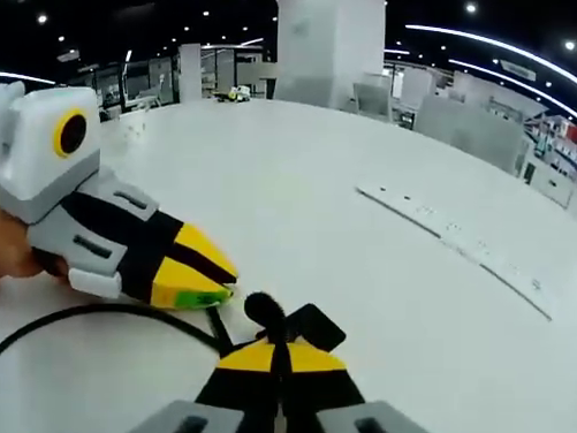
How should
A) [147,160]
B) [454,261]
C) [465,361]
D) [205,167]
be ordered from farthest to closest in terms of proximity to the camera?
[147,160], [205,167], [454,261], [465,361]

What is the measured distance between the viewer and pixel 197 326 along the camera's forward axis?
0.437 feet

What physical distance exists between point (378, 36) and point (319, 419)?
3592mm

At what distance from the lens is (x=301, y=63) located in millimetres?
2537

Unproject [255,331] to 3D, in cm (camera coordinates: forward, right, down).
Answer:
(13.5, -2.0, 7.0)

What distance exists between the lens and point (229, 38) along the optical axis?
523.7cm

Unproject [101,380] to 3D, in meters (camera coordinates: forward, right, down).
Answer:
(0.086, -0.111, 0.097)

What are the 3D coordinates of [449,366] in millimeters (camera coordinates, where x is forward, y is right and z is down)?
(107, 105, 94)

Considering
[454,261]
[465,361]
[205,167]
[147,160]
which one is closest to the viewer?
[465,361]

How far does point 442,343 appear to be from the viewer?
0.401 feet

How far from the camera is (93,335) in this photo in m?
0.110

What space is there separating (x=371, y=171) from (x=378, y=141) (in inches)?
9.86

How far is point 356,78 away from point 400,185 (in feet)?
9.240

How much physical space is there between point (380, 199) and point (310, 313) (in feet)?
0.616

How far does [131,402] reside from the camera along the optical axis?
0.267 ft

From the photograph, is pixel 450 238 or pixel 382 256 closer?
pixel 382 256

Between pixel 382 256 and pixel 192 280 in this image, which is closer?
pixel 192 280

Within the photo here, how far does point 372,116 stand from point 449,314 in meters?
2.453

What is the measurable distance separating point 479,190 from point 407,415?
0.440m

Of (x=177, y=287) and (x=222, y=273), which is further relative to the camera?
(x=222, y=273)

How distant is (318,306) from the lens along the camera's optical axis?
15.3 centimetres

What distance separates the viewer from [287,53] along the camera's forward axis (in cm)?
261.8

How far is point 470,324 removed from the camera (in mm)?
132
